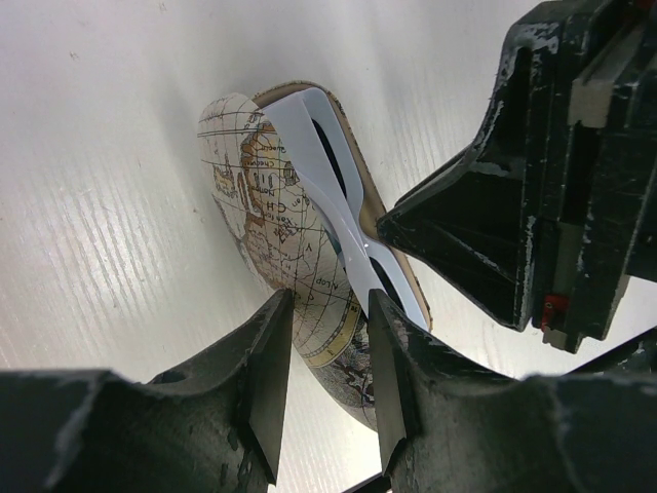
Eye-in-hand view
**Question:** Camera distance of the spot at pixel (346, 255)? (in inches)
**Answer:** 7 inches

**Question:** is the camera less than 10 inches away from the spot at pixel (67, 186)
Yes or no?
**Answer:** Yes

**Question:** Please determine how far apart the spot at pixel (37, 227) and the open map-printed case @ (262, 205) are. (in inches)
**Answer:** 4 inches

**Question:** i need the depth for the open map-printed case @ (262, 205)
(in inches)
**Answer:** 5 inches

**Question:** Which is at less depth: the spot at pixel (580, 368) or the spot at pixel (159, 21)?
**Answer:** The spot at pixel (159, 21)

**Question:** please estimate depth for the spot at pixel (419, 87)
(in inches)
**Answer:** 9 inches

